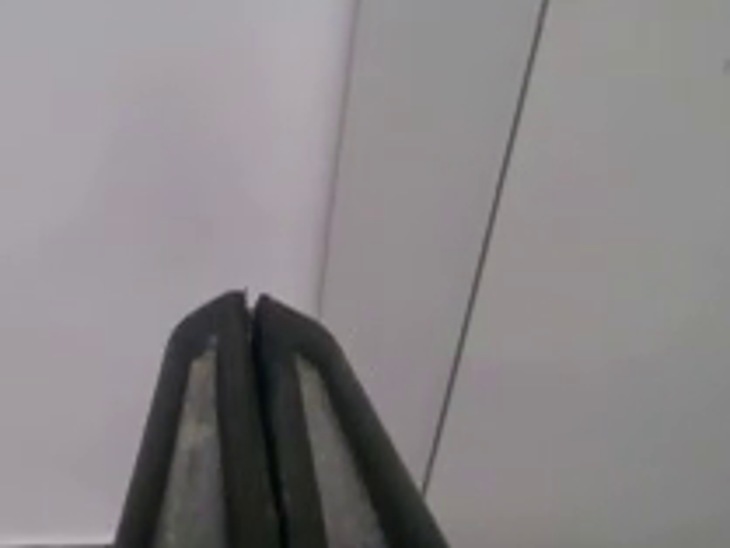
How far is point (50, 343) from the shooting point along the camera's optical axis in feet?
2.83

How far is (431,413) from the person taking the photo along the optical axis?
59.4cm

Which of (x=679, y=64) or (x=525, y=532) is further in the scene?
(x=525, y=532)

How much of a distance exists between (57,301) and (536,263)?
16.96 inches

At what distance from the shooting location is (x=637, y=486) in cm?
66.0

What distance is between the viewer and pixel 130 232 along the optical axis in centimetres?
81.1

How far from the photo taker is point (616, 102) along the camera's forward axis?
0.49 m

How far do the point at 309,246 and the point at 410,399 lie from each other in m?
0.25

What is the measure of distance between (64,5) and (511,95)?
0.34 m

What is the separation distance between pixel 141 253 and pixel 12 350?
13.8cm

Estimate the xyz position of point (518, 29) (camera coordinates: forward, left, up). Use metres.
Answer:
(0.474, -0.057, 0.094)

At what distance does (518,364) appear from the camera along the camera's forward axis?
573mm

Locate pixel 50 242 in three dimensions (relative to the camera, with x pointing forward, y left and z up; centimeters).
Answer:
(80.3, 22.5, 2.3)

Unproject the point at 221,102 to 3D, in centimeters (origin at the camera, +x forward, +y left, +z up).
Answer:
(76.3, 9.6, 11.2)

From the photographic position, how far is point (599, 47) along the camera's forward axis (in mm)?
471

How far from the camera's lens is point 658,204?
0.53m

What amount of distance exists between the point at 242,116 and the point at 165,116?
5.1 centimetres

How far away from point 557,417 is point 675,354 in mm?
64

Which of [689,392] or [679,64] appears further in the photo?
[689,392]

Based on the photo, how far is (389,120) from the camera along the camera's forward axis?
0.67 m
